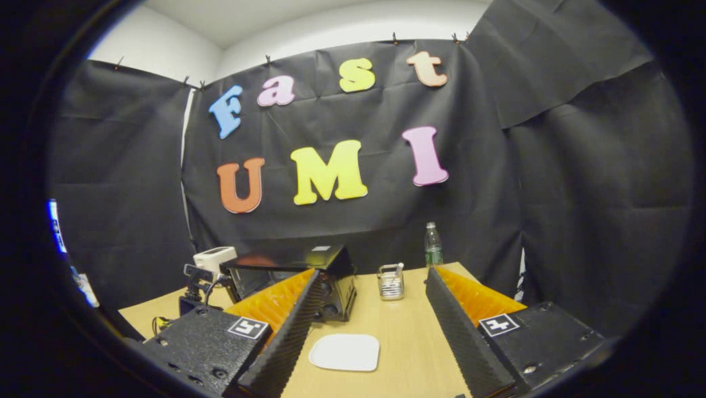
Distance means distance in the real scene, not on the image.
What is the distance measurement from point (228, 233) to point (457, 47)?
180.0 cm

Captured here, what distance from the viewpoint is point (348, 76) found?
3.306ft

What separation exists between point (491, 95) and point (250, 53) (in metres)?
1.86

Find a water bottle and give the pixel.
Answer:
[433,245]

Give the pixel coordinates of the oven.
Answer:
(324, 277)

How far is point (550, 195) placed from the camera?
57.0 centimetres

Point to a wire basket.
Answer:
(390, 281)

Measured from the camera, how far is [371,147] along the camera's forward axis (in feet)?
3.25

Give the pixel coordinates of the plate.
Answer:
(344, 352)

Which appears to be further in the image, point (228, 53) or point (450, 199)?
point (228, 53)

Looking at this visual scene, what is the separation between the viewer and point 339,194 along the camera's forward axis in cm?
99.8

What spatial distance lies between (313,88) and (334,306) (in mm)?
1134

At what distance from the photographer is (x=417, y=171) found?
0.93 metres

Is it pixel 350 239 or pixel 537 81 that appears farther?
pixel 350 239

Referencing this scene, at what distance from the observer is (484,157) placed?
0.86 m

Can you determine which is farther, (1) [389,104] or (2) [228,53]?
(2) [228,53]

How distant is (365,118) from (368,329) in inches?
38.76

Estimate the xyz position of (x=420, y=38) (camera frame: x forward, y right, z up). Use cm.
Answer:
(93.5, 38.8, 111.0)

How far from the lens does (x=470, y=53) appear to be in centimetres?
83.0

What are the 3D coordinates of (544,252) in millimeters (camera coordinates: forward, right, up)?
(607, 782, -273)

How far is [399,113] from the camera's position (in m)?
0.96
